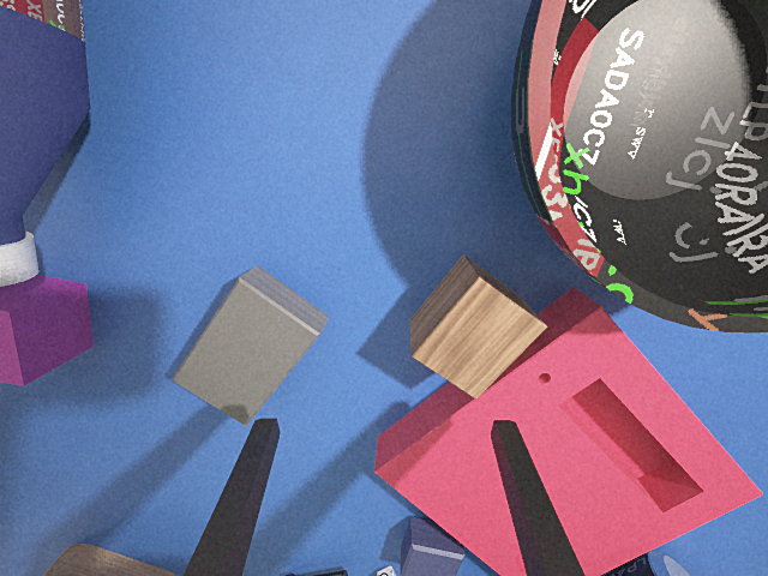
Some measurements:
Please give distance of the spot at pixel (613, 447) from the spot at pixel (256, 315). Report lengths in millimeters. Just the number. 172
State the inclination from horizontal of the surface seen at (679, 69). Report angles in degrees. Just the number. 0
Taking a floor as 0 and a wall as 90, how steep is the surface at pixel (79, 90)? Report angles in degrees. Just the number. 68
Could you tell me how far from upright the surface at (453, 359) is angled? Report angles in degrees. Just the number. 90
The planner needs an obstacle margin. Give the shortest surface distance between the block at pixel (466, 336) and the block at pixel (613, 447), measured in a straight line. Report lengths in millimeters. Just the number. 6
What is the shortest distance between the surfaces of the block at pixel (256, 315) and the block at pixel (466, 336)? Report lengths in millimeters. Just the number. 35
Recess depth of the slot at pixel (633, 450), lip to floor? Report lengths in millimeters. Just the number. 18
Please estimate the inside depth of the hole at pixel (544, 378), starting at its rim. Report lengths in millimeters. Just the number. 5
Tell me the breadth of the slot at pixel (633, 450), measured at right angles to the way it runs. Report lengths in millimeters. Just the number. 19
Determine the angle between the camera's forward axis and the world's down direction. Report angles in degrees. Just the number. 19
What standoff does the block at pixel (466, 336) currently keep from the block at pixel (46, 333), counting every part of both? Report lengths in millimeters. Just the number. 145
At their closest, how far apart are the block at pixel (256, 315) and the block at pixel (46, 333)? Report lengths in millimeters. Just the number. 49
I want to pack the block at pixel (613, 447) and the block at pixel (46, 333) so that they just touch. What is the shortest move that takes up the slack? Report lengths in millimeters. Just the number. 143
